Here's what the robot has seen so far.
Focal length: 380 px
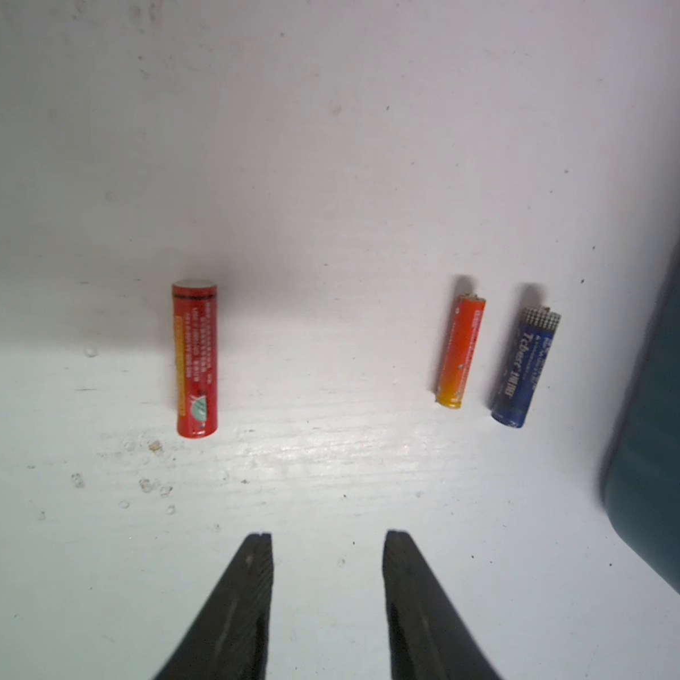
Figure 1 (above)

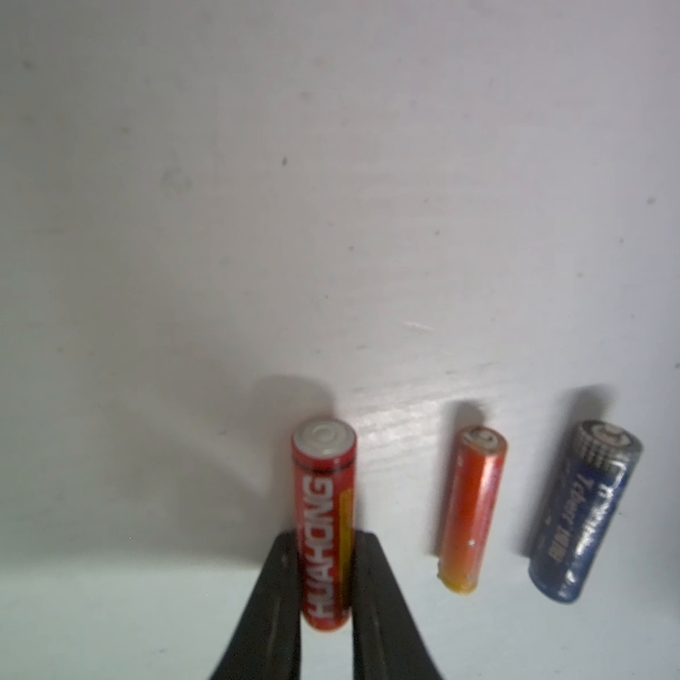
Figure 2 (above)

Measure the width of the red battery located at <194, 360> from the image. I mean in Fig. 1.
Looks like 1.3 centimetres.
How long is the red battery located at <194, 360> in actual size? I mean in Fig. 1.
About 5.1 centimetres.
